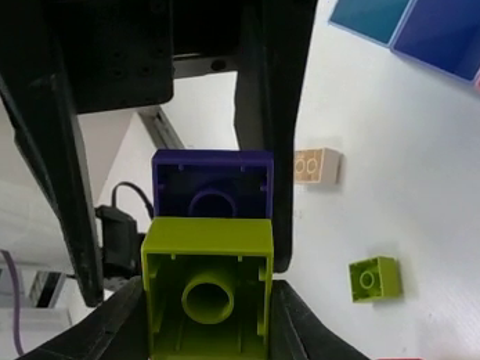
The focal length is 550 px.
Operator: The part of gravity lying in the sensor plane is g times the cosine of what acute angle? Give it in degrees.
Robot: about 35°
